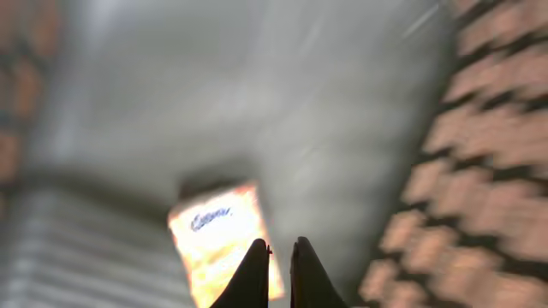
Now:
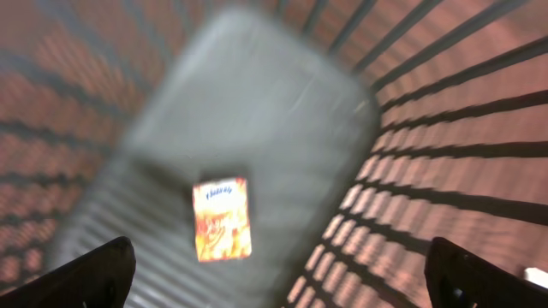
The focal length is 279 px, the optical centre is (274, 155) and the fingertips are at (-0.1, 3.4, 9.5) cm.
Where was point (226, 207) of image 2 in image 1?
[229, 238]
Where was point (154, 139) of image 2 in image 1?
[86, 141]
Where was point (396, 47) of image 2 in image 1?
out of view
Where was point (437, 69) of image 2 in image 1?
out of view
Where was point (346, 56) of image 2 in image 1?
out of view
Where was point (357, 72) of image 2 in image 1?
out of view
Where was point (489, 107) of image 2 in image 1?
out of view
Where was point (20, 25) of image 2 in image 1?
out of view
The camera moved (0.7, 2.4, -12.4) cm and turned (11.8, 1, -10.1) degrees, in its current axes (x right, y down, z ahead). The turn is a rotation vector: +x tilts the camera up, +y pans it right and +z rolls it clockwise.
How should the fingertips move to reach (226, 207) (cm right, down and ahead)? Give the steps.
Same point in image 1: (229, 238)
Lens distortion: small
Corrected for the turn = (229, 238) rotated by (-11.8, -1, 10.1) degrees = (199, 295)
Parallax in y = 295 - 207 = 88 px
Pixels from centre = 295 - 155 = 140 px
Depth = (focal length * move down - pixels from centre * move ahead) / parallax = (279 * 2.4 - 140 * (-12.4)) / 88 = (669.6 - (-1736)) / 88 = 2405.6 / 88 = 27.3 cm
Right of the camera = (x - centre x) * depth / focal length = (226 - 274) * 27.3 / 279 = -4.7 cm
Down from the camera = (y - centre y) * depth / focal length = (207 - 155) * 27.3 / 279 = 5.1 cm
Offset = (right, down, depth) - fingertips = (-4.7, 5.1, 27.3) - (-0.1, 3.4, 9.5) = (-4.6, 1.7, 17.8) cm
Between the fingers? no
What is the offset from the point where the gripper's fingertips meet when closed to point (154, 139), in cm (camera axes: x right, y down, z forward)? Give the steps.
Same point in image 1: (86, 141)
Lens distortion: small
Corrected for the turn = (86, 141) rotated by (-11.8, -1, 10.1) degrees = (79, 165)
Parallax in x = 79 - 154 = -75 px
Pixels from centre = 79 - 274 = -195 px
Depth = (focal length * move right - pixels from centre * move ahead) / parallax = (279 * 0.7 - (-195) * (-12.4)) / (-75) = (195.3 - 2418) / (-75) = -2222.7 / (-75) = 29.6 cm
Right of the camera = (x - centre x) * depth / focal length = (154 - 274) * 29.6 / 279 = -12.7 cm
Down from the camera = (y - centre y) * depth / focal length = (139 - 155) * 29.6 / 279 = -1.7 cm
Offset = (right, down, depth) - fingertips = (-12.7, -1.7, 29.6) - (-0.1, 3.4, 9.5) = (-12.6, -5.1, 20.1) cm
Between the fingers? no
